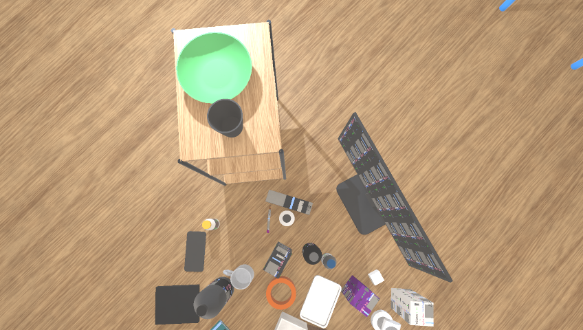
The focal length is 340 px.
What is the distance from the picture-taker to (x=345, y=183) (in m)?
1.346

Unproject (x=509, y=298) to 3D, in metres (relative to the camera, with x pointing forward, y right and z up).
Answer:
(1.294, 0.819, -0.501)

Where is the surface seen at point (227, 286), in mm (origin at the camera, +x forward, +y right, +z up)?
(1202, -224, -423)

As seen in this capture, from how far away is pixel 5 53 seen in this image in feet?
4.699

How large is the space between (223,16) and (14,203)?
1114 mm

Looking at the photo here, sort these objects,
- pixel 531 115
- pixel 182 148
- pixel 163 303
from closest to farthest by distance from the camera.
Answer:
pixel 182 148, pixel 163 303, pixel 531 115

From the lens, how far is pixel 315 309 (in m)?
1.282

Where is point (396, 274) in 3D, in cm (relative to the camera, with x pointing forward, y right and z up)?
(130.5, 39.7, -41.5)

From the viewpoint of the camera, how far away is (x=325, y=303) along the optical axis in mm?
1285

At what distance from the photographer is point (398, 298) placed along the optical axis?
1207mm

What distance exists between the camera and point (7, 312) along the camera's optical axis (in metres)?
1.278

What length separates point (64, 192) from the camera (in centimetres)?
134.6

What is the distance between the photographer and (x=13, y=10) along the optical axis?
1.461 m

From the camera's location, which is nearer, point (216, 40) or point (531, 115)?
point (216, 40)

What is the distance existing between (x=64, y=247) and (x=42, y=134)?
463mm

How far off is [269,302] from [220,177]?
1.649 feet

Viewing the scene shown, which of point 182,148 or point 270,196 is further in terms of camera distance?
point 270,196

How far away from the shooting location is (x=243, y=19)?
146.0 cm

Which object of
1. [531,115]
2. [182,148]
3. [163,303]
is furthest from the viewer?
[531,115]

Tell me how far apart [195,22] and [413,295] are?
136.1 centimetres

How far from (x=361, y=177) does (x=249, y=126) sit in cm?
55.5

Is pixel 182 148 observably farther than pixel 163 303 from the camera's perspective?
No

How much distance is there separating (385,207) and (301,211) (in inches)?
12.72
